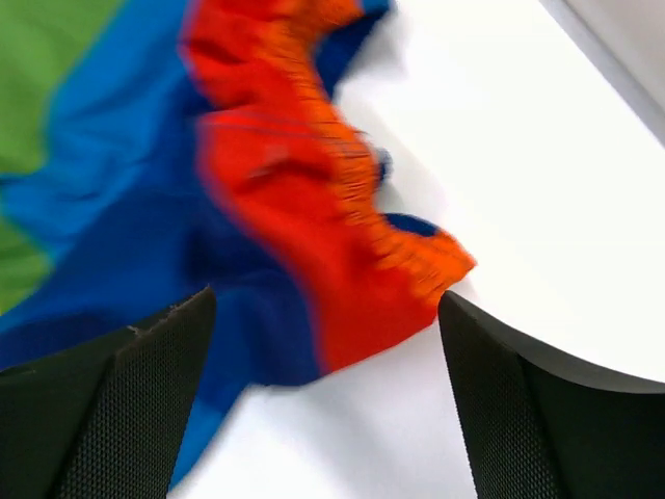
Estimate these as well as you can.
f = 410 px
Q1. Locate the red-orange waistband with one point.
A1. (x=356, y=192)

